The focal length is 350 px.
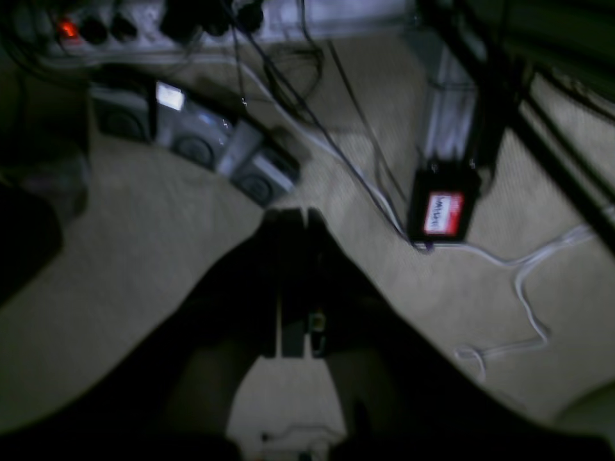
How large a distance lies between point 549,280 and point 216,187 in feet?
2.34

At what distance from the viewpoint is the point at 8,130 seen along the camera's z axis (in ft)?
1.83

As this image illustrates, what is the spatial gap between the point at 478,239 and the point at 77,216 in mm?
819

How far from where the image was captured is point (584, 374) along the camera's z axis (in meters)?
0.92

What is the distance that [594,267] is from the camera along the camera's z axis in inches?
28.87

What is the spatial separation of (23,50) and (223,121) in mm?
288

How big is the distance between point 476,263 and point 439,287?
0.09m

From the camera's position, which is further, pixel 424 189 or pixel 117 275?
pixel 117 275

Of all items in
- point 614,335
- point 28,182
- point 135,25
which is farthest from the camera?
point 614,335

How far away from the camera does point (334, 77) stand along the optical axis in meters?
0.54

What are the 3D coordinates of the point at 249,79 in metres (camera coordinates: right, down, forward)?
(-0.093, -0.239, 0.549)

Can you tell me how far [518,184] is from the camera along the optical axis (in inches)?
25.49

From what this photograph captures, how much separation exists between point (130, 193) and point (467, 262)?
694 mm

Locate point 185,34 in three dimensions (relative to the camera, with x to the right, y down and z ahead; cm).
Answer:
(-14.9, -23.9, 41.8)

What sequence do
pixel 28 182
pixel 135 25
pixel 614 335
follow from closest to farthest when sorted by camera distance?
pixel 135 25
pixel 28 182
pixel 614 335

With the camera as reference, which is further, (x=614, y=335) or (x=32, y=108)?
(x=614, y=335)

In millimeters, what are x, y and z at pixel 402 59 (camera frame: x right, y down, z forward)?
(140, -254, 526)

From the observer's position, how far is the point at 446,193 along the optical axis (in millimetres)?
565

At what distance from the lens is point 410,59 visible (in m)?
0.53

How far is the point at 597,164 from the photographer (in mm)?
626

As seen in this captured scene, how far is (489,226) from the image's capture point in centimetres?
69.5

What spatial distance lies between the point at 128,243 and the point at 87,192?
132 mm
